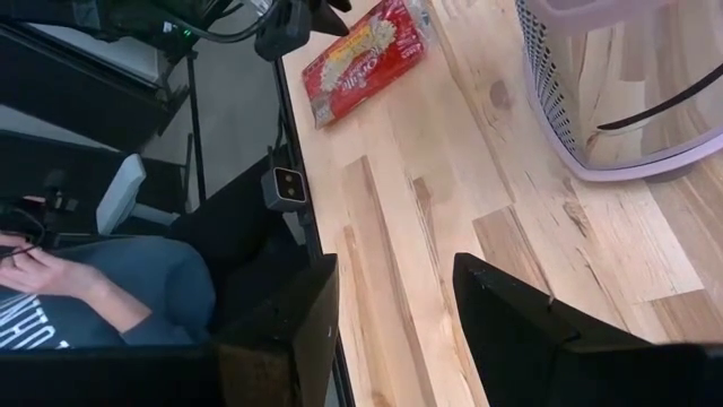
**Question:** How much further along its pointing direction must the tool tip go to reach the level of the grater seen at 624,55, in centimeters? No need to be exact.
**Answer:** Around 7 centimeters

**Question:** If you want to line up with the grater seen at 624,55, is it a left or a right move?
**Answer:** Right

